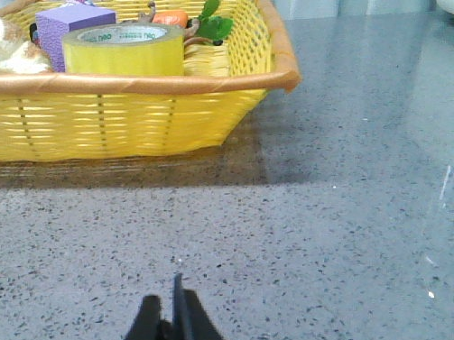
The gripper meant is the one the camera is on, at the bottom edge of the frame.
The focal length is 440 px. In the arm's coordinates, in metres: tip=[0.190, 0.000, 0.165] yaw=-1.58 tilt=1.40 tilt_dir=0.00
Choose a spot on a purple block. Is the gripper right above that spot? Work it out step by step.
Purple block: at (71, 26)
Spot straight below the gripper: below the picture
Gap right in the picture ~ -0.087 m
Gap up in the picture ~ 0.371 m
Picture right, in the arm's axes = (cos(yaw), sin(yaw)) = (cos(-1.58), sin(-1.58)) = (-0.009, -1.000)
Picture up, in the arm's axes = (-sin(yaw), cos(yaw)) = (1.000, -0.009)
Move = gap right * picture right + gap up * picture up = -0.087 * (-0.009, -1.000) + 0.371 * (1.000, -0.009) = (0.372, 0.084) m
Target = tip + move = (0.190, 0.000) + (0.372, 0.084) = (0.562, 0.084) m
Distance to move = sqrt(0.372**2 + 0.084**2) = 0.381 m
Lined up (within 0.02 m)? 0.381 >= 0.02, so no
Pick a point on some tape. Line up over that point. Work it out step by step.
Tape: at (129, 50)
Spot straight below the gripper: below the picture
Gap right in the picture ~ -0.028 m
Gap up in the picture ~ 0.291 m
Picture right, in the arm's axes = (cos(yaw), sin(yaw)) = (cos(-1.58), sin(-1.58)) = (-0.009, -1.000)
Picture up, in the arm's axes = (-sin(yaw), cos(yaw)) = (1.000, -0.009)
Move = gap right * picture right + gap up * picture up = -0.028 * (-0.009, -1.000) + 0.291 * (1.000, -0.009) = (0.291, 0.025) m
Target = tip + move = (0.190, 0.000) + (0.291, 0.025) = (0.481, 0.025) m
Distance to move = sqrt(0.291**2 + 0.025**2) = 0.292 m
Lined up before the move (within 0.02 m)? 0.292 >= 0.02, so no
